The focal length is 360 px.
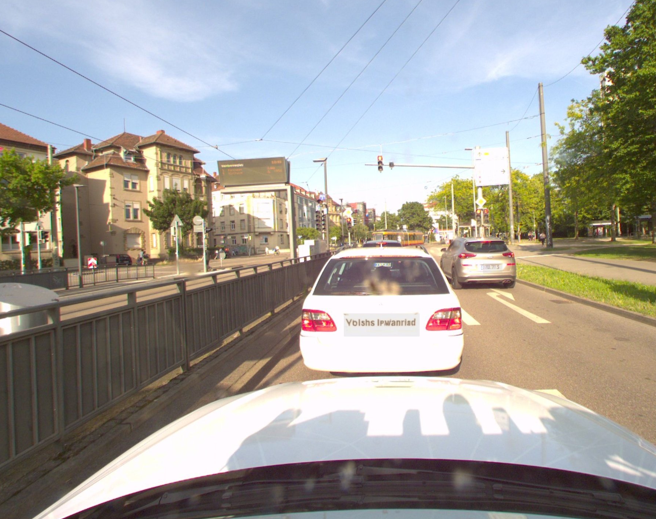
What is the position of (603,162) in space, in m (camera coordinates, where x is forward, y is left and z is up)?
(14.25, -12.44, 4.33)

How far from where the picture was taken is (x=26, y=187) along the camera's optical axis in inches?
1282

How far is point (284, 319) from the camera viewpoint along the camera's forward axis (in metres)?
6.90

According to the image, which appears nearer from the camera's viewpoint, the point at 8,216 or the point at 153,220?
the point at 8,216

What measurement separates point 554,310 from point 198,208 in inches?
1804

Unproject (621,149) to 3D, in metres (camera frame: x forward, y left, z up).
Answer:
(12.53, -11.79, 4.35)

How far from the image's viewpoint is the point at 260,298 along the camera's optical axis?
6.34 m

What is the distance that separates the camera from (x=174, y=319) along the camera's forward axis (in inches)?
155

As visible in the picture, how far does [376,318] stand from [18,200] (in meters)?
39.0

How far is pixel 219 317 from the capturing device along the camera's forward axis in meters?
4.83

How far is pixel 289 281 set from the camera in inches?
318

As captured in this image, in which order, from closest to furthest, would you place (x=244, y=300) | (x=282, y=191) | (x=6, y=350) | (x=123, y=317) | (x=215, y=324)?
(x=123, y=317), (x=215, y=324), (x=244, y=300), (x=6, y=350), (x=282, y=191)

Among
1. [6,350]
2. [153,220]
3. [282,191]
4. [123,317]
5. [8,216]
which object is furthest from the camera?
[153,220]

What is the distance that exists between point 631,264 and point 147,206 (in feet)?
153

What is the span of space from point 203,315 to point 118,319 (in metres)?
1.32

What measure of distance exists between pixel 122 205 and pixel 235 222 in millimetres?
31330

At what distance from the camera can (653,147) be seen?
12371 mm

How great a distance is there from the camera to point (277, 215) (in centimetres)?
7999

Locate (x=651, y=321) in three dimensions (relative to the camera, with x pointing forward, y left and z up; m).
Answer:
(5.46, -5.60, -1.07)

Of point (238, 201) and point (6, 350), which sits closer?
point (6, 350)

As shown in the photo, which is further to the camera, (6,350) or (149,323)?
(6,350)

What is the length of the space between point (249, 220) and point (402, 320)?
7646cm

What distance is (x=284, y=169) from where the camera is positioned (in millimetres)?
8803
